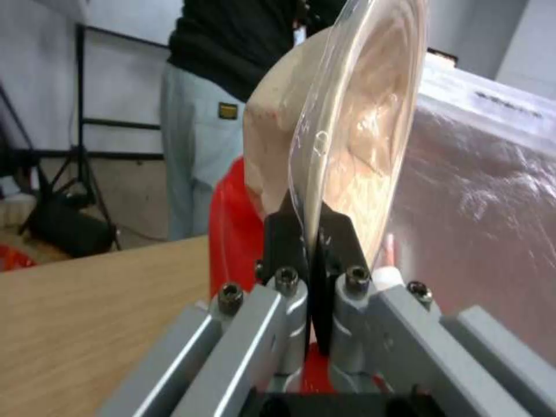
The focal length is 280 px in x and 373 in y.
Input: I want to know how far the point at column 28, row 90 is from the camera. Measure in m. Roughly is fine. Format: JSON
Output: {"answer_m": 1.9}
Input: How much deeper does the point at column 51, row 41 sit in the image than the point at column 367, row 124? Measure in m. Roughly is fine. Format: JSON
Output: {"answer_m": 1.7}
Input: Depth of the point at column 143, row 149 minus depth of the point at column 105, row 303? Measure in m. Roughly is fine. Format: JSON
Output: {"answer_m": 2.1}
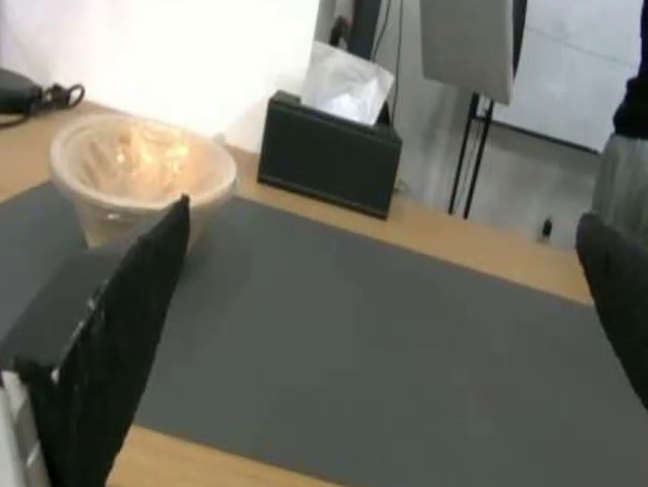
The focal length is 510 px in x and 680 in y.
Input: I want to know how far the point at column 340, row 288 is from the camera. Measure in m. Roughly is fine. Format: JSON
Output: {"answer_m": 0.5}
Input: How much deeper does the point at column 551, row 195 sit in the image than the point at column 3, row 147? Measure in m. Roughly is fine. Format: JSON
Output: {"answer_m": 2.3}
